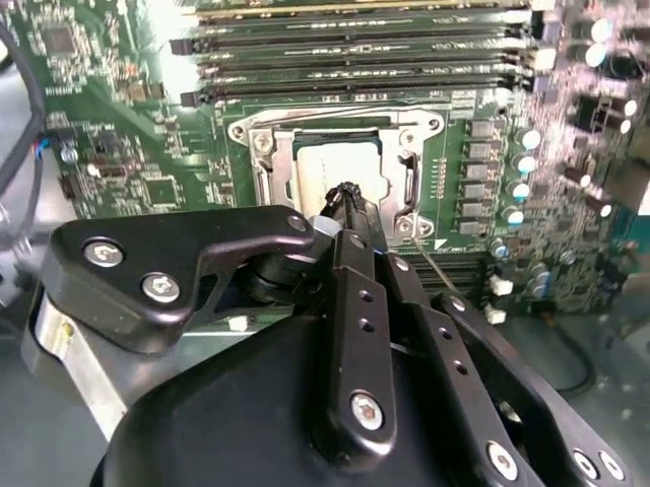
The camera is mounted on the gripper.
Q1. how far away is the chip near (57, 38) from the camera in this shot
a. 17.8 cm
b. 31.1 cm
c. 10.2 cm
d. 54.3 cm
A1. a. 17.8 cm

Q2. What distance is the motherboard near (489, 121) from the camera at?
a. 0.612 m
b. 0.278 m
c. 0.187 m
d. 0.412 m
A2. c. 0.187 m

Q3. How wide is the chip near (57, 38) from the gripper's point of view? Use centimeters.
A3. 1.4 cm.

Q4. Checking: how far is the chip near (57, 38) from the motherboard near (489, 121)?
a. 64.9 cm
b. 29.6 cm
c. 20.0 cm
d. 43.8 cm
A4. c. 20.0 cm

